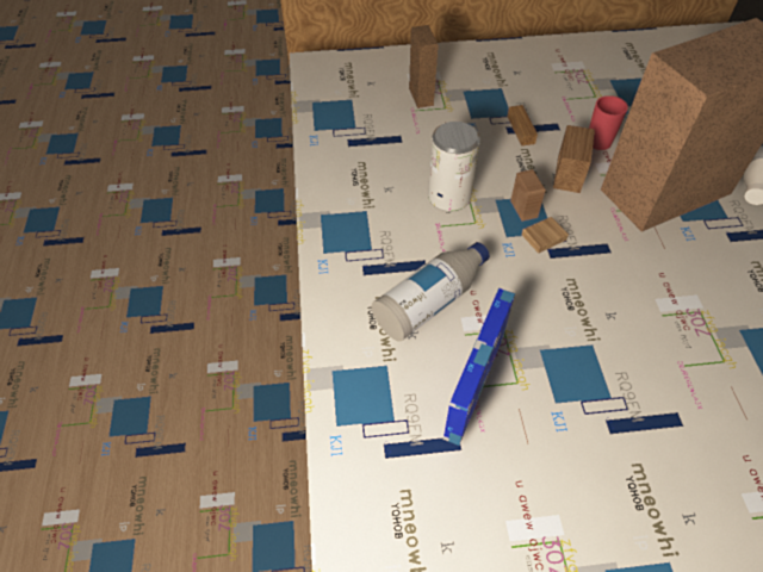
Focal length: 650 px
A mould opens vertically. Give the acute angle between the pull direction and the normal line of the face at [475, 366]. 0 degrees
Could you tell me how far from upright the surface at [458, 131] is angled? 90 degrees
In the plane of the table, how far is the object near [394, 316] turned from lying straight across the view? 41 degrees
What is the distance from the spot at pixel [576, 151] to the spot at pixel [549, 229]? 12.8 centimeters
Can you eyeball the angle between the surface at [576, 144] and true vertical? 90 degrees
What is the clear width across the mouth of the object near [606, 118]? 4.4 centimeters
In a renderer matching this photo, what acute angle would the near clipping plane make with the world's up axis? 54 degrees
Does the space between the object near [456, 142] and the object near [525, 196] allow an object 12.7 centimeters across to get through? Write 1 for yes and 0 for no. 0
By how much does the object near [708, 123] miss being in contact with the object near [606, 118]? 6.5 centimeters
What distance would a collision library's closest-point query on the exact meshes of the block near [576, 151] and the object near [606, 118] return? 3.1 centimeters
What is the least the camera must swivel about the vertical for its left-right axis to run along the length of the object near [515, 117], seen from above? 79 degrees
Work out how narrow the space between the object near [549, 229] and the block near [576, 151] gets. 7.2 centimeters
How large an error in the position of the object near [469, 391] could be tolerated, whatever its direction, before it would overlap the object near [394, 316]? 5.3 centimeters
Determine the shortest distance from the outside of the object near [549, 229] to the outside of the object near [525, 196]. 1.6 centimeters
